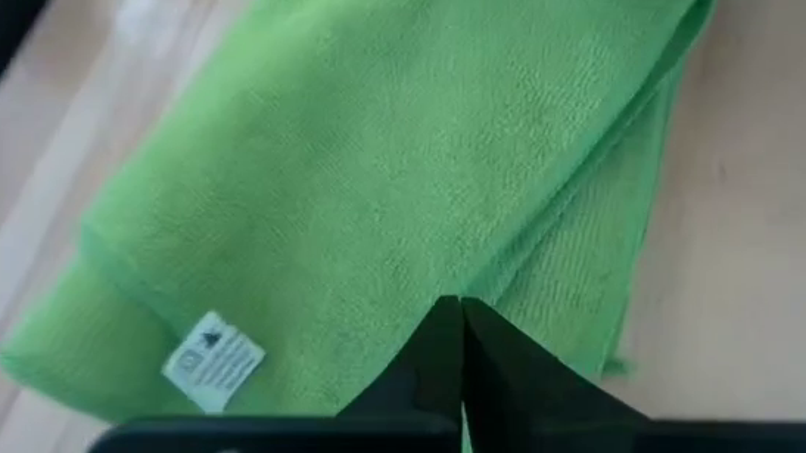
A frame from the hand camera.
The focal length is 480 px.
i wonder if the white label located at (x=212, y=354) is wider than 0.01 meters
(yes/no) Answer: Yes
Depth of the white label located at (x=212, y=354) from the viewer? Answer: Roughly 13.7 centimeters.
